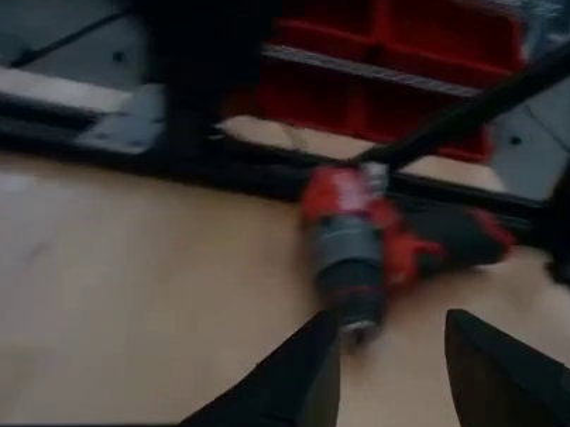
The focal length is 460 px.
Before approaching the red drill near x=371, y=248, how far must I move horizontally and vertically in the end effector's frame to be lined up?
0.002 m to the right, 0.045 m down.
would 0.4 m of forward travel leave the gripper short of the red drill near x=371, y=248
No.
